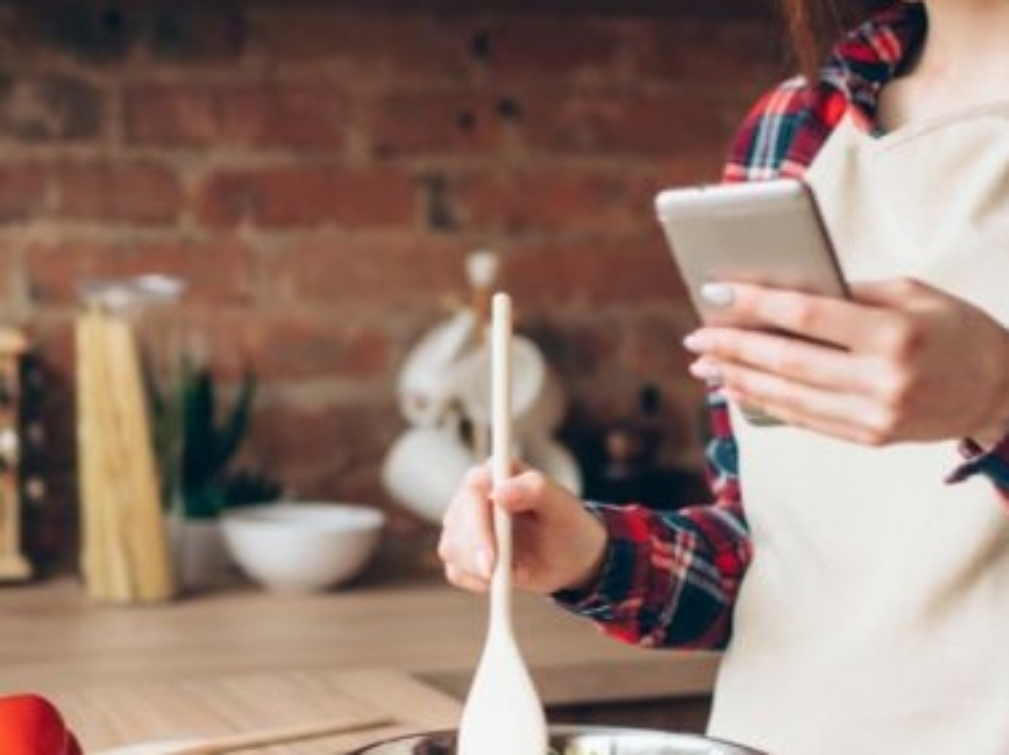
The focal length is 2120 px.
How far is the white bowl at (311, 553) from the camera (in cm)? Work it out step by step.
Edge pixels: (218, 532), (382, 536)
True size ~ 17.9 cm
Apparent size = sqrt((382 - 218)**2 + (536 - 532)**2) = 164 px
Distance from the camera = focal length * true size / apparent size = 2120 * 17.9 / 164 = 231.4 cm
